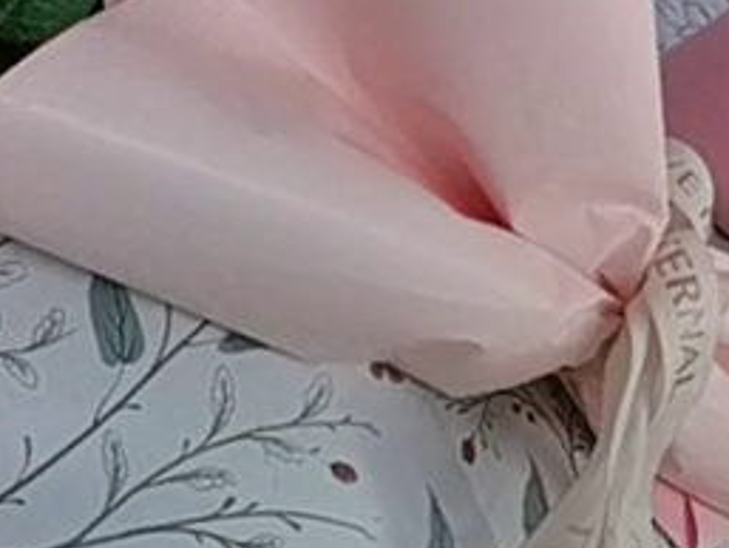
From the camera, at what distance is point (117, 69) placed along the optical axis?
183 mm

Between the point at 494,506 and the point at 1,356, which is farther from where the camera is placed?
the point at 494,506

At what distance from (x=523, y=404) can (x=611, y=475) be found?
8.2 cm

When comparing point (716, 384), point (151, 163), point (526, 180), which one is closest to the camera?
point (151, 163)

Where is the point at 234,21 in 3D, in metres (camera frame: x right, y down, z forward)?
(-0.029, -0.057, 0.212)

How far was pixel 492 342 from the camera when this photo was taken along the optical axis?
25.1cm

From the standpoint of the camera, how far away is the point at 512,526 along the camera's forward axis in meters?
0.272

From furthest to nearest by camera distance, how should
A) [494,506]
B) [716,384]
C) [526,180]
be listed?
[716,384] > [494,506] > [526,180]

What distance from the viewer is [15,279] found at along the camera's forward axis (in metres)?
0.209

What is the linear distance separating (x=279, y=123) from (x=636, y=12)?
0.085 metres

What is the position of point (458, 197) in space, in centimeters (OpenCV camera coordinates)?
(2.4, -1.9, 24.4)

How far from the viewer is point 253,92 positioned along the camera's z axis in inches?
8.27

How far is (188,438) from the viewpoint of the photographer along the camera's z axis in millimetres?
218

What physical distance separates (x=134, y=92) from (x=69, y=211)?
2.7 centimetres

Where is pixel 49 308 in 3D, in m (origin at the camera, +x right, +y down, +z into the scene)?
(-0.071, 0.007, 0.212)

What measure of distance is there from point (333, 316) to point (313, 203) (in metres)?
0.036

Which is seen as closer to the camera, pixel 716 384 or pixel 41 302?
pixel 41 302

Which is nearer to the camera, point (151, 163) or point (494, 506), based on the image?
point (151, 163)

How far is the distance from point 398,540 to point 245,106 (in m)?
0.115

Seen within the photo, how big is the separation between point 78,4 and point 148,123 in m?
0.027

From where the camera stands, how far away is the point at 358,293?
0.229 meters

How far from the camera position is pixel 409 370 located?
268 millimetres

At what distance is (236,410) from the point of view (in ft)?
0.757
